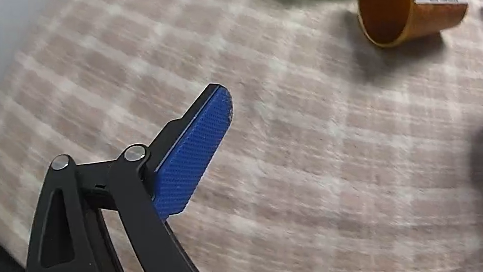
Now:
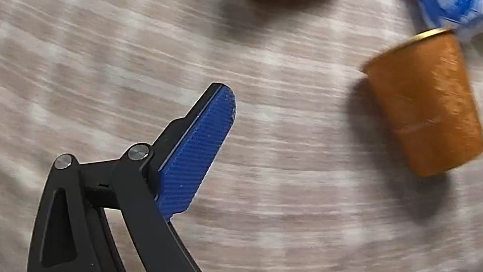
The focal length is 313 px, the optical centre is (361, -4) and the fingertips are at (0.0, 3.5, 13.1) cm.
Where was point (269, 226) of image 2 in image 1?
[404, 236]
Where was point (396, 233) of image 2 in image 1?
out of view
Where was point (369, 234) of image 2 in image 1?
out of view
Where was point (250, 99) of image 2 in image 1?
[386, 130]
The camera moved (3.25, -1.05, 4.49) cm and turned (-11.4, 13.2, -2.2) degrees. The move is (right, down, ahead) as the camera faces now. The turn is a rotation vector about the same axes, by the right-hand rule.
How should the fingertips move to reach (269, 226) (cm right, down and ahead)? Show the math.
In image 1: (404, 236)
Lens distortion: large, but it mostly cancels out here
With the camera's turn undone = (404, 236) rotated by (11.4, -13.2, 2.2) degrees = (323, 149)
Disparity in y = 149 − 226 = -77 px
Pixels from centre = 149 − (-4) = 153 px
Depth = (focal length × move down − pixels from centre × move ahead) / disparity = (313 × (-1.05) − 153 × 4.49) / (-77) = (-328.65 − 686.97) / (-77) = -1015.62 / (-77) = 13.2 cm
Right of the camera ≈ -5.1 cm
Down from the camera ≈ 12.7 cm
Offset = (right, down, depth) − fingertips = (-5.1, 12.7, 13.2) − (0.0, 3.5, 13.1) = (-5.1, 9.2, 0.1) cm
Between the fingers? no
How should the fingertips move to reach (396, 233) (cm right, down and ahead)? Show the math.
In image 1: out of view, so can't triangulate
Depth by eye ≈ 15.6 cm
Right of the camera ≈ 2.2 cm
Down from the camera ≈ 15.1 cm
Offset = (right, down, depth) − fingertips = (2.2, 15.1, 15.6) − (0.0, 3.5, 13.1) = (2.2, 11.6, 2.5) cm
Between the fingers? no
